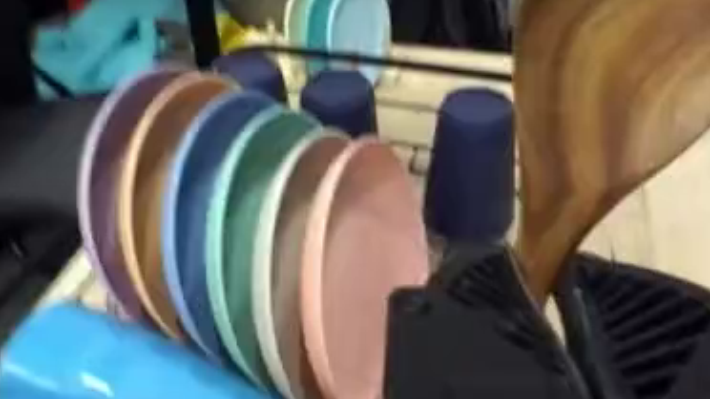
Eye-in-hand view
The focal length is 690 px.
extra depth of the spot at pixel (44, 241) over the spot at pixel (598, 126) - 64.9 inches.
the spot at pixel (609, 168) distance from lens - 7.4 inches.
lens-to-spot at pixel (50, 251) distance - 71.2 inches.
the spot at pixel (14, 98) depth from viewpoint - 62.5 inches.
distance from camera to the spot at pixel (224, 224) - 13.8 inches.
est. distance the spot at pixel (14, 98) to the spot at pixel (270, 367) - 57.8 inches.
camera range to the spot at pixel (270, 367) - 13.6 inches.
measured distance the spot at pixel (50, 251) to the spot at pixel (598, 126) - 72.2 inches.
